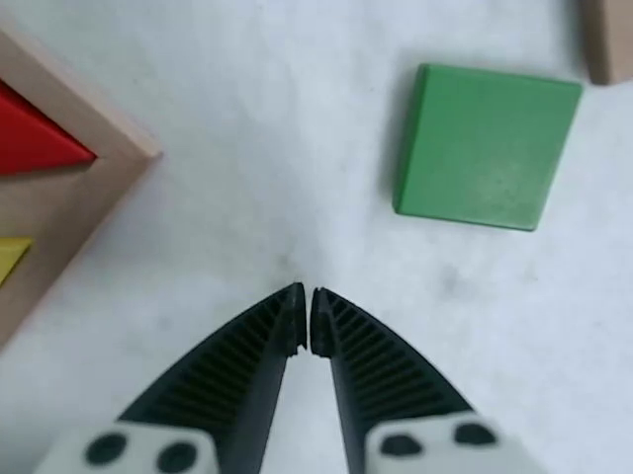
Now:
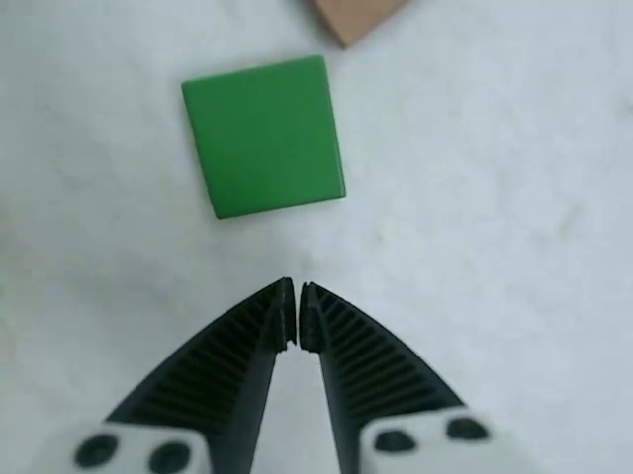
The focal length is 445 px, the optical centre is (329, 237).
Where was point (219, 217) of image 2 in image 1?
[397, 212]
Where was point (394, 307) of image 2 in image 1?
[512, 345]
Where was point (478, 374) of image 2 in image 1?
[559, 427]
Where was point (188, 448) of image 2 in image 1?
on the gripper
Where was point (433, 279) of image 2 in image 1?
[561, 330]
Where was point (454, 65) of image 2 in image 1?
out of view
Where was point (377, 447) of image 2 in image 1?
on the gripper
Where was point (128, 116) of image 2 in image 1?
[337, 75]
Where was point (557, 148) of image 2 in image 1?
out of view
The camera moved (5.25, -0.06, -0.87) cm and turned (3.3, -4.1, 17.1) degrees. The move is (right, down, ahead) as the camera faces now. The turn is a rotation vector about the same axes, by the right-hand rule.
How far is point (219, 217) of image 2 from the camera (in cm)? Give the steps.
In image 1: (397, 212)
Lens distortion: small
Without the rotation = (397, 212) rotated by (-3.3, 4.1, -17.1) degrees = (423, 213)
Disparity in x = 423 - 219 = 204 px
Pixels from centre = 423 - 329 = 94 px
Depth = (focal length × move right - pixels from centre × move ahead) / disparity = (445 × 5.25 - 94 × (-0.87)) / 204 = (2336.25 - (-81.78)) / 204 = 2418.03 / 204 = 11.9 cm
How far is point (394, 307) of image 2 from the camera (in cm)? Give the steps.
In image 1: (512, 345)
Lens distortion: small
Without the rotation = (512, 345) rotated by (-3.3, 4.1, -17.1) degrees = (582, 310)
Disparity in x = 582 - 394 = 188 px
Pixels from centre = 582 - 329 = 253 px
Depth = (focal length × move right - pixels from centre × move ahead) / disparity = (445 × 5.25 - 253 × (-0.87)) / 188 = (2336.25 - (-220.11)) / 188 = 2556.36 / 188 = 13.6 cm
